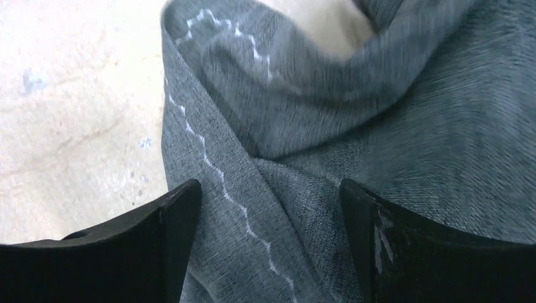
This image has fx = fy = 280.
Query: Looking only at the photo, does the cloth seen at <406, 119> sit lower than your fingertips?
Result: no
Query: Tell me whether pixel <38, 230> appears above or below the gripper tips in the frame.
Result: below
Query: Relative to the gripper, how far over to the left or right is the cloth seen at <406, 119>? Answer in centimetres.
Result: 7.5 cm right
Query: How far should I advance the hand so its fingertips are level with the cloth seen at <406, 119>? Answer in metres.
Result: 0.027 m
